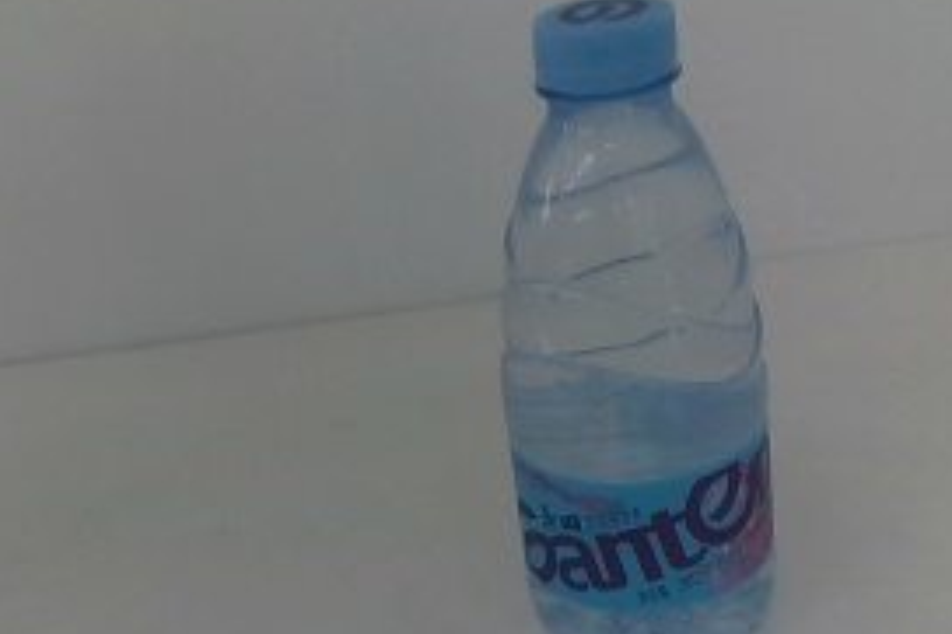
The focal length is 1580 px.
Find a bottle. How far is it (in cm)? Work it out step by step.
Position in the image: (631, 313)
Edges: (506, 338), (761, 326)
Span in the image = √((761 − 506)² + (338 − 326)²) = 255 px
Physical span ≈ 6.1 cm
Depth = focal length × physical span / span in the image = 1580 × 6.1 / 255 = 37.8 cm
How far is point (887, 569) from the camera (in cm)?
43.5
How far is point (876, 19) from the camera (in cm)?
57.2
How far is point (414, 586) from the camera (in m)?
0.463
